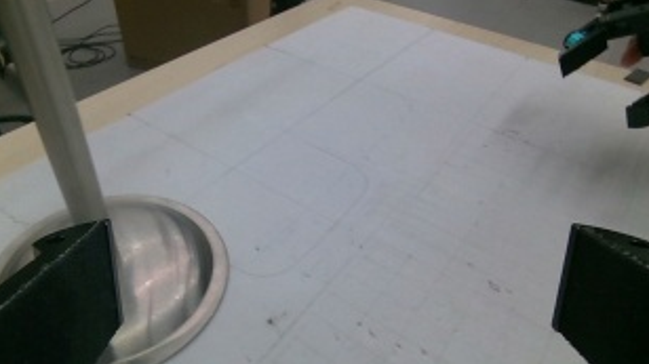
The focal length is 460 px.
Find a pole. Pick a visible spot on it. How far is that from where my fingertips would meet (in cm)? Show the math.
Where the fingertips would meet: pixel (330, 245), depth ≈ 11.4 cm
Pole: pixel (45, 89), depth ≈ 19.4 cm
Forward = object depth − fingertip depth = 19.4 − 11.4 = 8.0 cm
Right of the fingertips ≈ -11.5 cm
Down from the fingertips ≈ -6.1 cm
Straight-line distance = √(forward² + right² + down²) = √(8.0² + (-11.5)² + (-6.1)²) = 15.3 cm
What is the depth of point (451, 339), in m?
0.263
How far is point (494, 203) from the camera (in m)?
0.355
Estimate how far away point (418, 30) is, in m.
0.605
